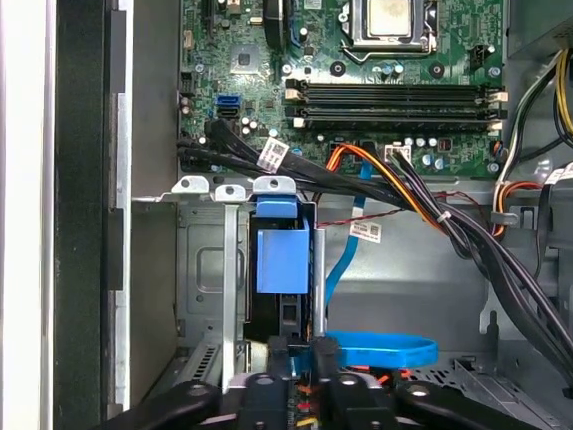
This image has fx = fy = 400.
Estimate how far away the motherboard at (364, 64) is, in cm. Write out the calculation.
True span ≈ 24.7 cm
Endpoints: (181, 59), (502, 68)
Apparent span = sqrt((502 - 181)^2 + (68 - 59)^2) = 321 px
Distance = focal length * true span / apparent span = 400 * 24.7 / 321 = 30.8 cm
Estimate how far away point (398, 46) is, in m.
0.298
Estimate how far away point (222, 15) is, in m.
0.305
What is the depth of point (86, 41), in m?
0.147
